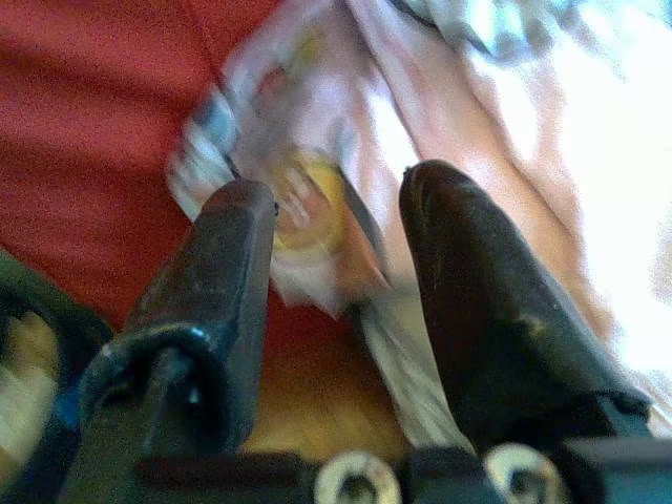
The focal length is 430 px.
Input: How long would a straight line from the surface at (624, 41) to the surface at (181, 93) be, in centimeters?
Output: 31.4
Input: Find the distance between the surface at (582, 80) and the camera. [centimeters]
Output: 24.7
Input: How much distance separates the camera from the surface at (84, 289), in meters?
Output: 0.463
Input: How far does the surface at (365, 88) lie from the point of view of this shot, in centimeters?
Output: 27.6
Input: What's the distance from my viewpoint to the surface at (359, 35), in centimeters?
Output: 28.9
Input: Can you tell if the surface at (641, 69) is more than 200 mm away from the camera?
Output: yep
